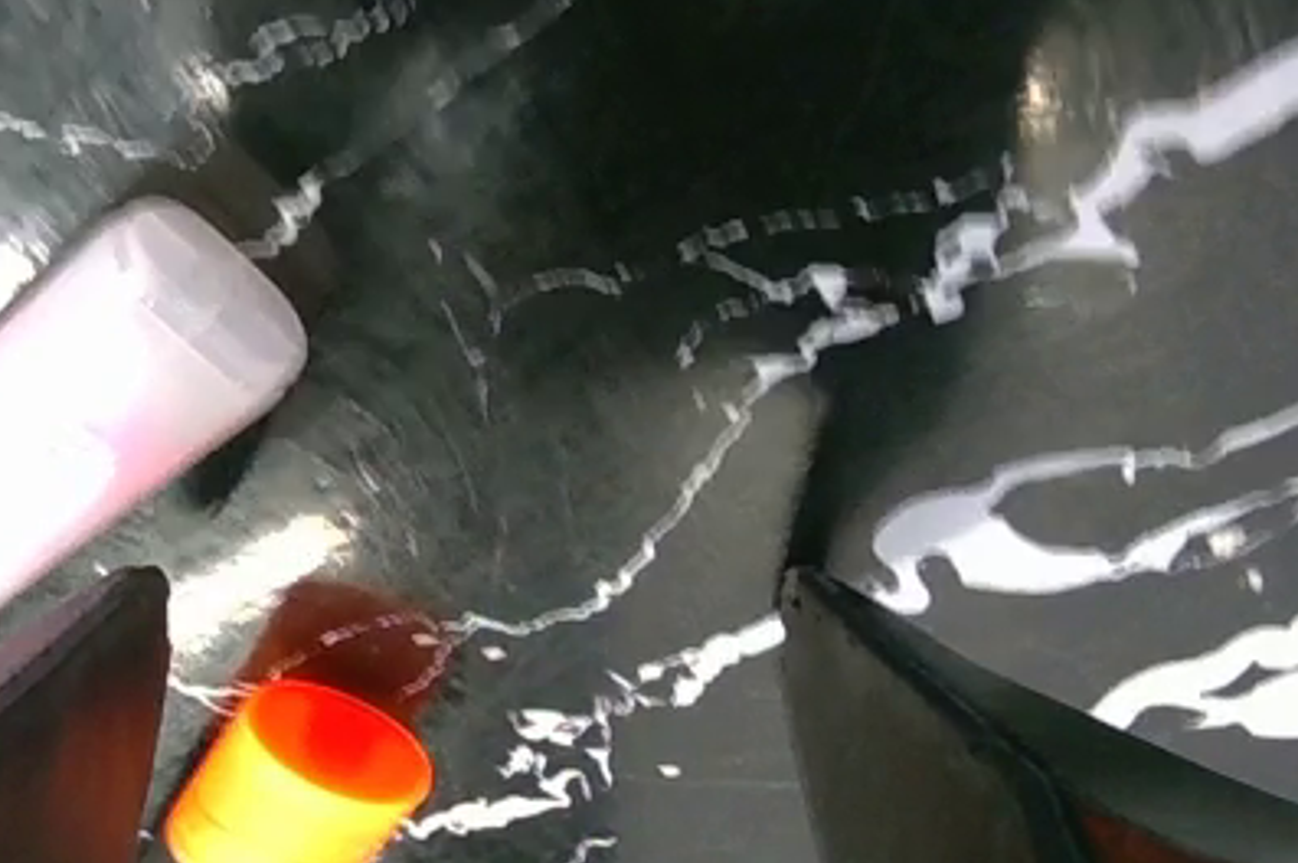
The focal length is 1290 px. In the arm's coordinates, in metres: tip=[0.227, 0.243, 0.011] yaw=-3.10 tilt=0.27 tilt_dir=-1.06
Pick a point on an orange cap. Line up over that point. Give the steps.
Orange cap: at (312, 776)
Spot straight below the gripper: (472, 566)
Error right in the image ≈ -0.019 m
Error up in the image ≈ -0.024 m
Image right, in the arm's axes = (cos(yaw), sin(yaw)) = (cos(-3.10), sin(-3.10)) = (-0.999, -0.042)
Image up, in the arm's axes = (-sin(yaw), cos(yaw)) = (0.042, -0.999)
Move = error right · image right + error up · image up = -0.019 · (-0.999, -0.042) + (-0.024) · (0.042, -0.999) = (0.018, 0.025) m
Goal = tip + move = (0.227, 0.243) + (0.018, 0.025) = (0.245, 0.268) m
Length of the move = √(0.018² + 0.025²) = 0.031 m
Lined up before the move (within 0.02 m)? 0.031 ≥ 0.02, so no
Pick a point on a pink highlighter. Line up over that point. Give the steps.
Pink highlighter: at (152, 344)
Spot straight below the gripper: (472, 566)
Error right in the image ≈ -0.028 m
Error up in the image ≈ 0.039 m
Image right, in the arm's axes = (cos(yaw), sin(yaw)) = (cos(-3.10), sin(-3.10)) = (-0.999, -0.042)
Image up, in the arm's axes = (-sin(yaw), cos(yaw)) = (0.042, -0.999)
Move = error right · image right + error up · image up = -0.028 · (-0.999, -0.042) + 0.039 · (0.042, -0.999) = (0.030, -0.038) m
Goal = tip + move = (0.227, 0.243) + (0.030, -0.038) = (0.257, 0.205) m
Length of the move = √(0.030² + (-0.038)²) = 0.048 m
Lined up before the move (within 0.02 m)? 0.048 ≥ 0.02, so no
